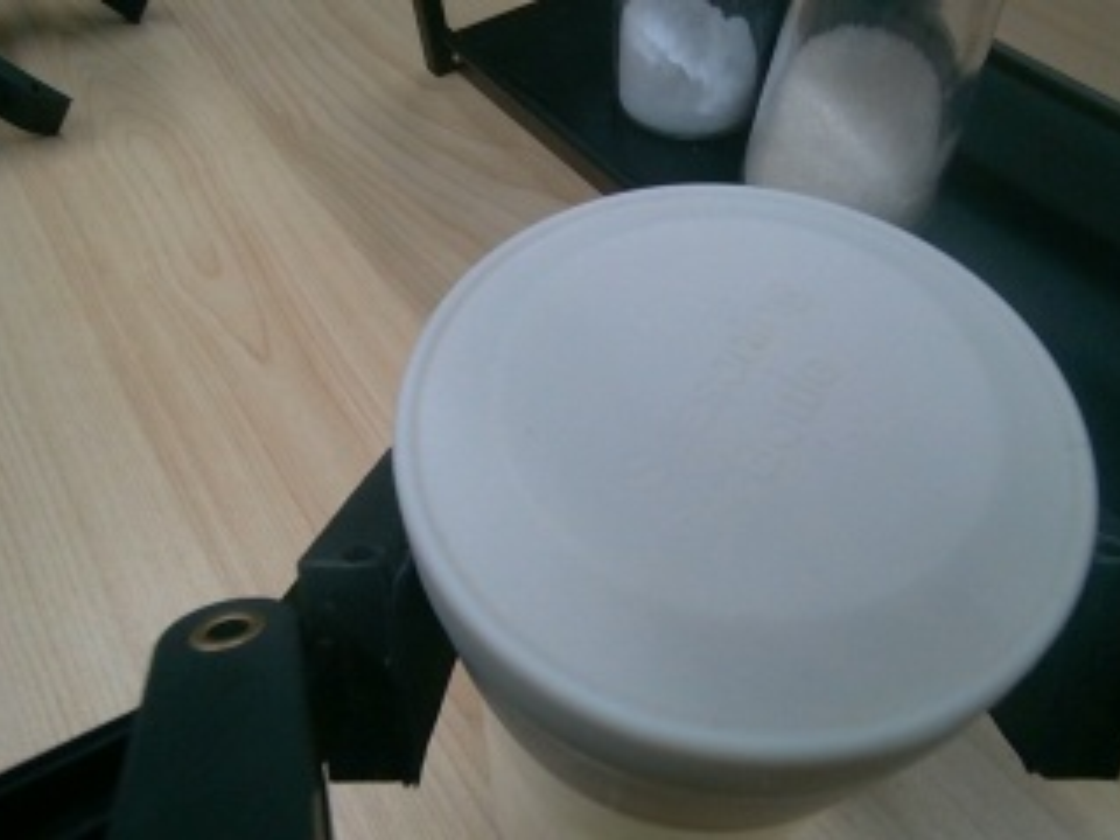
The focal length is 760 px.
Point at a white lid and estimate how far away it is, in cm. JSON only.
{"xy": [747, 467], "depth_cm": 7.0}
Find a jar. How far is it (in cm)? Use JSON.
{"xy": [873, 68], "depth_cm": 20.3}
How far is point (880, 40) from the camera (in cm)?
19.8
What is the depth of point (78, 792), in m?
0.062
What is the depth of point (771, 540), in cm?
6.6
